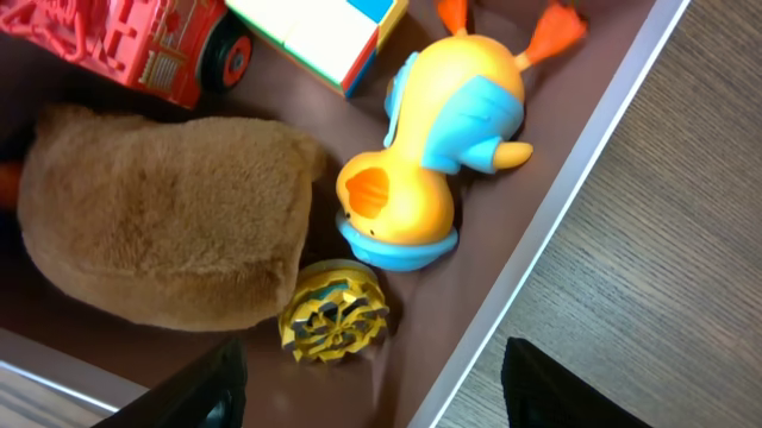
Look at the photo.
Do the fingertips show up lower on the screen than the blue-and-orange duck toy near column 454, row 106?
yes

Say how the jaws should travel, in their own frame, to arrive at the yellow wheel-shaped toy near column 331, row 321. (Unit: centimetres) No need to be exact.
left: 2, down: 5, forward: 7

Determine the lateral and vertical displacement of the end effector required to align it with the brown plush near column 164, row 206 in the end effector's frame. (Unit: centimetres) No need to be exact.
left: 7, up: 2

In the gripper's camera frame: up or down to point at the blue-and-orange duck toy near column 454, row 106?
up

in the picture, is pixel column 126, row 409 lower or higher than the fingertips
lower

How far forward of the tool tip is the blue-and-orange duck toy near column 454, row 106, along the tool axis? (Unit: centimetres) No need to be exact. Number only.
8

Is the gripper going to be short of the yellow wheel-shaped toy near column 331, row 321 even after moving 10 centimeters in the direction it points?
no

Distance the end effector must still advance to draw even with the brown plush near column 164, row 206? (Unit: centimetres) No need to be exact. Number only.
4

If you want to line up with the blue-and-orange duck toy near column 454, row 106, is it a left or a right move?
right

